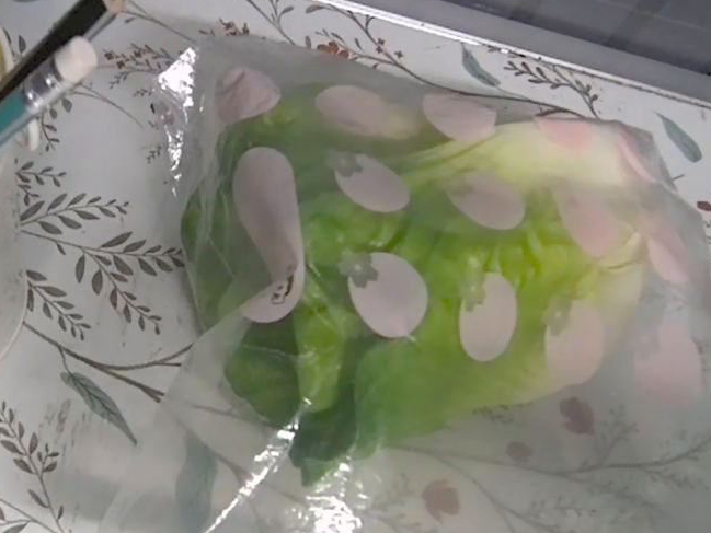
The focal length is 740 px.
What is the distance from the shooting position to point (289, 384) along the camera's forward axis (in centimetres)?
22.3

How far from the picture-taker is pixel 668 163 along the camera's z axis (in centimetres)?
43.5

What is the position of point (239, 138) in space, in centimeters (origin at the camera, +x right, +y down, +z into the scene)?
(-4.0, -3.9, 24.8)

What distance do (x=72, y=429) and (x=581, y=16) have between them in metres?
0.357

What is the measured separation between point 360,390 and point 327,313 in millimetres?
26

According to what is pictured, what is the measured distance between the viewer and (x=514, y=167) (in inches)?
10.86

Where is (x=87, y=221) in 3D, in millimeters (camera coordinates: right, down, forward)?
(-115, -19, 305)

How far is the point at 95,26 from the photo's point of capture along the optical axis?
151 millimetres

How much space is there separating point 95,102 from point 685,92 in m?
0.309

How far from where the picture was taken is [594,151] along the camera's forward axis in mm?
299

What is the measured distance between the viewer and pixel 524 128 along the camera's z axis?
0.940 ft

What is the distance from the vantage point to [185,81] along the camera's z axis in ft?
1.172

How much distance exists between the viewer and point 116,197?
316mm

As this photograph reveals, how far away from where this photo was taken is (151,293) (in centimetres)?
30.1

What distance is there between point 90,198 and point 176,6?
0.118 m

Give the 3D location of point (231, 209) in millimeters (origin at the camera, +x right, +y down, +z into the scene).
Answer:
(-41, -17, 242)
